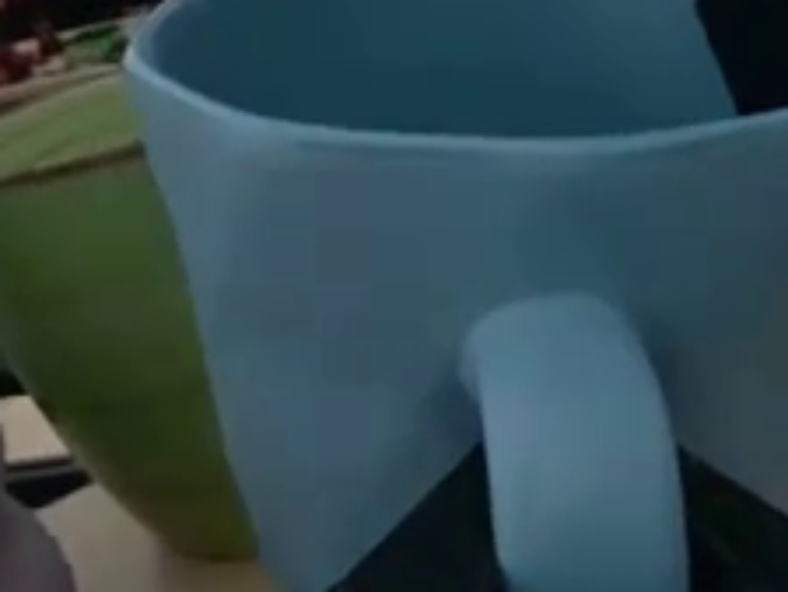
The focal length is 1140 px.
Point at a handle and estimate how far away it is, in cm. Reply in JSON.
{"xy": [579, 450], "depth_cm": 8.4}
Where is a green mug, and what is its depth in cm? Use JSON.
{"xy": [43, 281], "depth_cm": 24.9}
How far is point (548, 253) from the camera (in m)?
0.098
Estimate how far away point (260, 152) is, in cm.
9.9
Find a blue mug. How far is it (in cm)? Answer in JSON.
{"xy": [534, 260], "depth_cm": 9.8}
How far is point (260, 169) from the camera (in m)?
0.100
